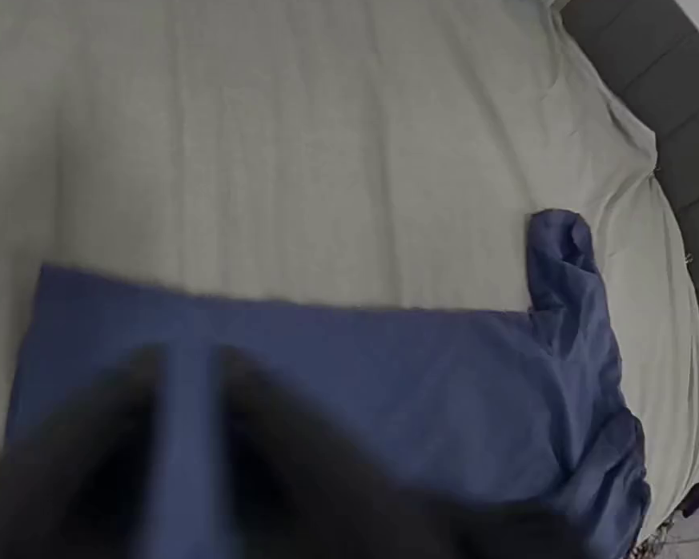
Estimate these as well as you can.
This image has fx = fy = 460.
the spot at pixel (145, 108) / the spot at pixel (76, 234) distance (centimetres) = 10.9
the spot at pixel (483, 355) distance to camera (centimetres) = 39.5
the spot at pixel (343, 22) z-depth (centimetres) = 45.0
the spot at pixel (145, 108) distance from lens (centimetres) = 27.3
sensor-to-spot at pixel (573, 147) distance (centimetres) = 67.8
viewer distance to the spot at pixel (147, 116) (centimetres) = 27.2
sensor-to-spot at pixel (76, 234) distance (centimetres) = 22.3
